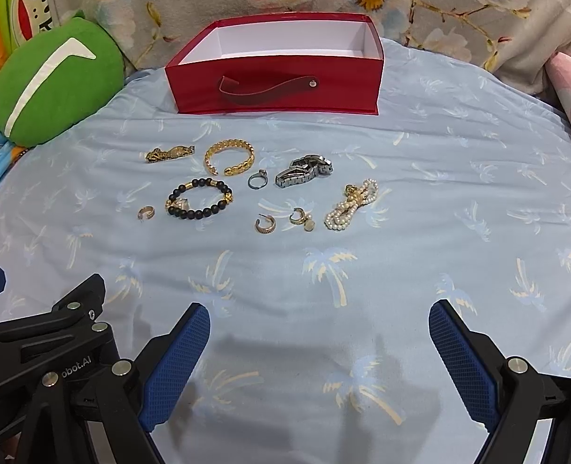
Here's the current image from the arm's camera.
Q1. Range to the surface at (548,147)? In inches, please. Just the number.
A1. 14

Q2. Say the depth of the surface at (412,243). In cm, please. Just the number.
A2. 23

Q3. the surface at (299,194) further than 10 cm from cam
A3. yes

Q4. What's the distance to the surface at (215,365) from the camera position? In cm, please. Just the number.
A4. 18

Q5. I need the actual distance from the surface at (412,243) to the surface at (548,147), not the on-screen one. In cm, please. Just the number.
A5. 42

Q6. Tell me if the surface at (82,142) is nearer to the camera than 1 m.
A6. yes

